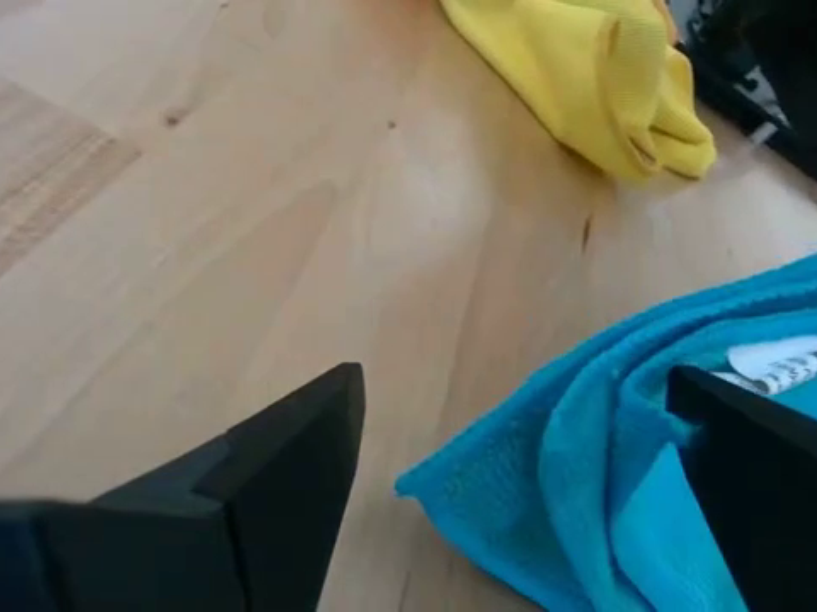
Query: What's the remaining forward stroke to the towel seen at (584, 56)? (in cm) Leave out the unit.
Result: 16
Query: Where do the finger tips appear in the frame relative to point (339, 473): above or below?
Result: above
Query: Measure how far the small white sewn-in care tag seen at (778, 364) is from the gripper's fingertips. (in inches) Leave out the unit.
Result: 2
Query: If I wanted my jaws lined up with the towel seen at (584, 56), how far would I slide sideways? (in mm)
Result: 45 right
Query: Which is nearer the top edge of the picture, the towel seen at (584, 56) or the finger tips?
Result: the towel seen at (584, 56)
